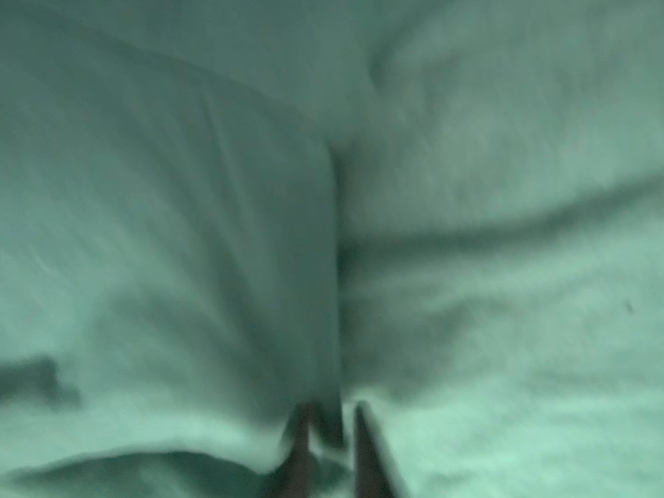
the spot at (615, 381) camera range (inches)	3.8
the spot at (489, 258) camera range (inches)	3.7
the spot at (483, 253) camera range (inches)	3.7
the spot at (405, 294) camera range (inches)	4.0
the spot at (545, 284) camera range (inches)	3.7
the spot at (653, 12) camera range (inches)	2.9
